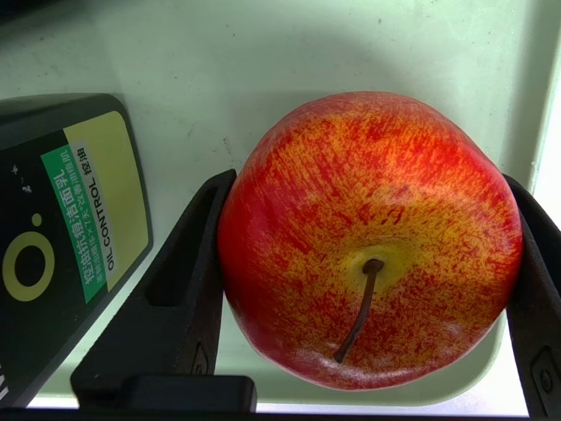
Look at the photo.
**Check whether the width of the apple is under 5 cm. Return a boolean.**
false

